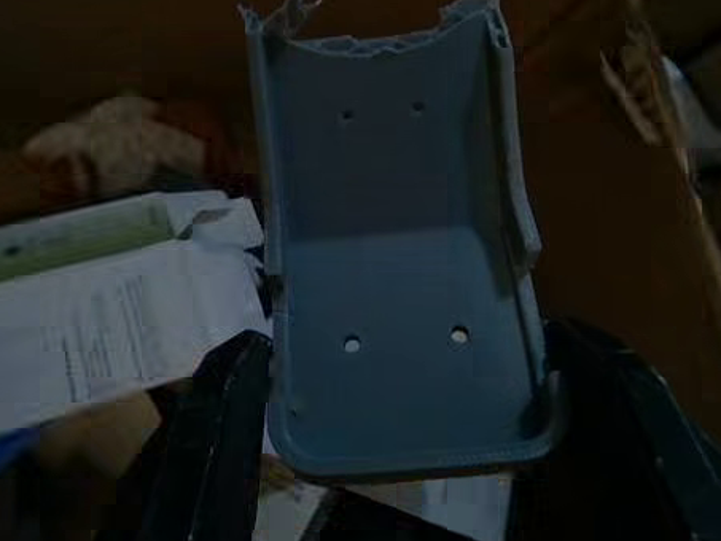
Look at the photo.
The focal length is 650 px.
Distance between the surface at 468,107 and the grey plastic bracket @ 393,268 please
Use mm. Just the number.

37

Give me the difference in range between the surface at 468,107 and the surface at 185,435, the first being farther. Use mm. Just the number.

51

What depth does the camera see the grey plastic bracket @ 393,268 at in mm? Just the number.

124

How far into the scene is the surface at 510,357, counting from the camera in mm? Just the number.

114

